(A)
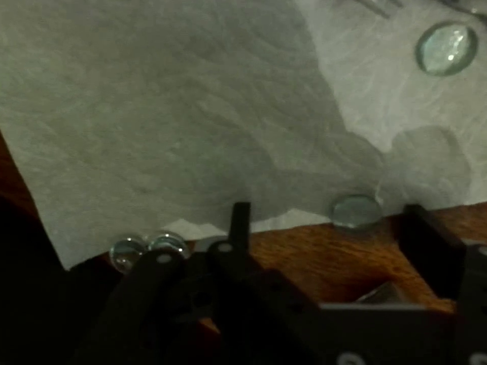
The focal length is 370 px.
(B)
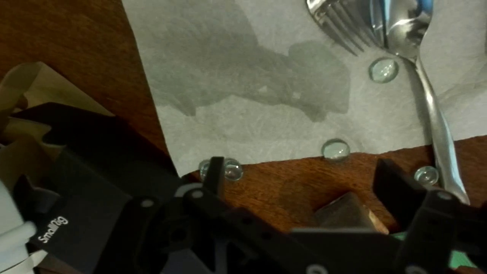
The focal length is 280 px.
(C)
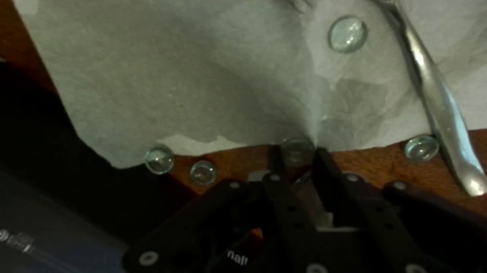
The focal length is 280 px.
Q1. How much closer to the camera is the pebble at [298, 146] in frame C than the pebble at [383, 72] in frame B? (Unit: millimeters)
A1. 36

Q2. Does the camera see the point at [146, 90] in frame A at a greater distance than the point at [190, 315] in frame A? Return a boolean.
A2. true

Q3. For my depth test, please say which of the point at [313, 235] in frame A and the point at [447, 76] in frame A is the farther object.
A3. point at [313, 235] in frame A

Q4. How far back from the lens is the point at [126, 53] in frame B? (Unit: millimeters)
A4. 210

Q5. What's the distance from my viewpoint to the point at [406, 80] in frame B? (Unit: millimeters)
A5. 206

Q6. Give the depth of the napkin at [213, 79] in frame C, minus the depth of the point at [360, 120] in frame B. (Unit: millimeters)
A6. -63

